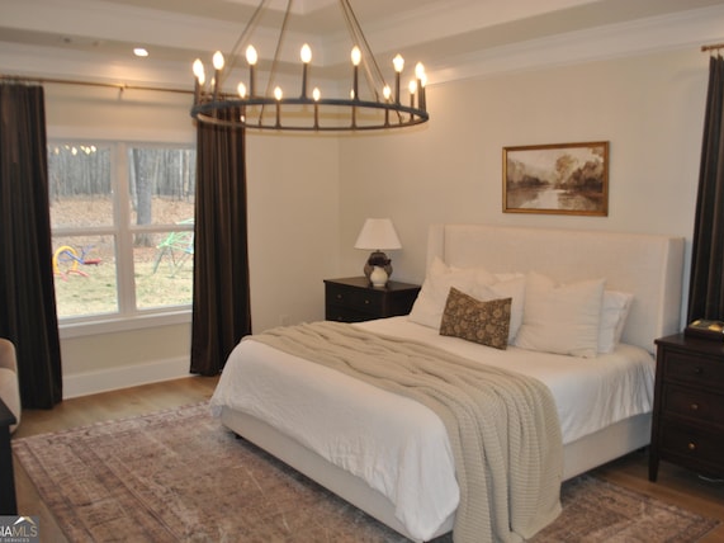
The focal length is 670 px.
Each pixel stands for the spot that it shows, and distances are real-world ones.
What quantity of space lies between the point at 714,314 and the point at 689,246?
16.9 inches

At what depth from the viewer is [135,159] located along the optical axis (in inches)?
210

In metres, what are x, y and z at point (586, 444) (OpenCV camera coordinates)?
(1.18, 0.91, 3.49)

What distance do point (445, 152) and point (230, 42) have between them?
6.00ft

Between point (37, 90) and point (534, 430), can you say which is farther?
point (37, 90)

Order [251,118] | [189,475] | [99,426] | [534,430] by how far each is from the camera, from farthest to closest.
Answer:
[251,118] > [99,426] > [189,475] > [534,430]

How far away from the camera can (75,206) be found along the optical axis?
5100mm

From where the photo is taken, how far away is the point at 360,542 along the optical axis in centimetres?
302

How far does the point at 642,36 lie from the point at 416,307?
222cm

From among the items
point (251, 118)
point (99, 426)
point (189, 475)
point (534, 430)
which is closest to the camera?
point (534, 430)

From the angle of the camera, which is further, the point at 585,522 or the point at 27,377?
the point at 27,377

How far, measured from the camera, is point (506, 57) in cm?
472

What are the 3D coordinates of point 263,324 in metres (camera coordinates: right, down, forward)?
(-0.90, 0.48, 6.08)

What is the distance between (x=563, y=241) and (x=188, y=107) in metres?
3.16

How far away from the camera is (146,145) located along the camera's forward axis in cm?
533

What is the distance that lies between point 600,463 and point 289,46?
3731 mm

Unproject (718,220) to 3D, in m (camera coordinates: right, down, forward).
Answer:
(1.94, -0.28, 3.62)

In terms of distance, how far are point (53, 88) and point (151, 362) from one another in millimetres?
2237

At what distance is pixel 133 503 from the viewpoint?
11.1 ft

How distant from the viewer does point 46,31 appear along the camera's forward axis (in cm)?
421

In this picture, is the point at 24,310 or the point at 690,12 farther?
the point at 24,310

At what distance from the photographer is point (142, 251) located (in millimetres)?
5470

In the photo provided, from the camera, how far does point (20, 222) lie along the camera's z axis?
4640 mm
